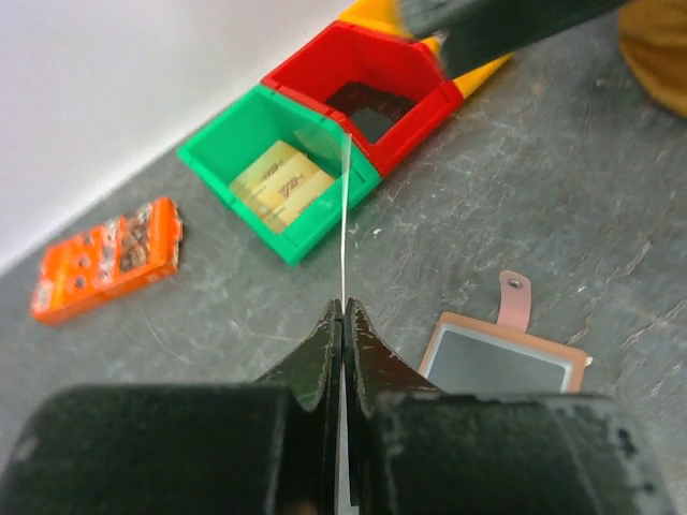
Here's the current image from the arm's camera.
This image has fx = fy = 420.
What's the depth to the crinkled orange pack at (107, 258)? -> 47.4 cm
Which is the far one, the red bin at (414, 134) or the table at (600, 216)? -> the red bin
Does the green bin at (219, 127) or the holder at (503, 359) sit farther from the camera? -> the green bin
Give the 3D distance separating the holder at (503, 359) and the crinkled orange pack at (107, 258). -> 42.9 cm
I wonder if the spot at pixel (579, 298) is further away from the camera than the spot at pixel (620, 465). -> yes
